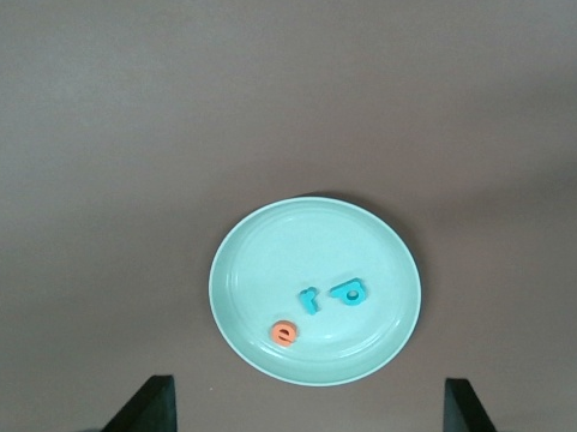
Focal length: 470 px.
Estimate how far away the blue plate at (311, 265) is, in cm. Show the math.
True span ~ 19.7 cm
Edge pixels: (210, 291), (420, 291)
Span in the image = 420 - 210 = 210 px
Depth = focal length * true span / span in the image = 470 * 19.7 / 210 = 44.1 cm
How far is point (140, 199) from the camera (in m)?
0.433
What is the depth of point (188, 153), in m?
0.416
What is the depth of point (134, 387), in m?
0.505
